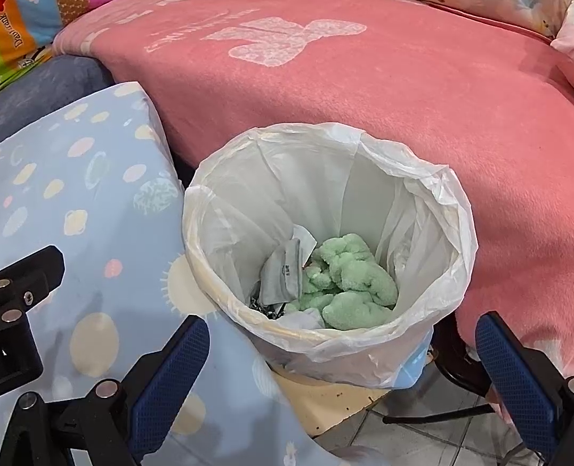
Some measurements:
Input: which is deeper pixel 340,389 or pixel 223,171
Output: In this photo, of pixel 340,389 and pixel 223,171, the more distant one is pixel 340,389.
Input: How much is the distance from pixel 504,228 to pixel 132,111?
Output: The vector from pixel 504,228 to pixel 132,111 has a length of 20.8 inches.
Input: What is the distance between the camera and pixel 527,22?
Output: Pixel 527,22 lies at roughly 21.9 inches from the camera.
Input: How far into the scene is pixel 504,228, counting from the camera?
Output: Pixel 504,228 lies at roughly 11.2 inches from the camera.
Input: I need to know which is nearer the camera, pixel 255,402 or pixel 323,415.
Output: Between pixel 255,402 and pixel 323,415, the one closer to the camera is pixel 255,402.
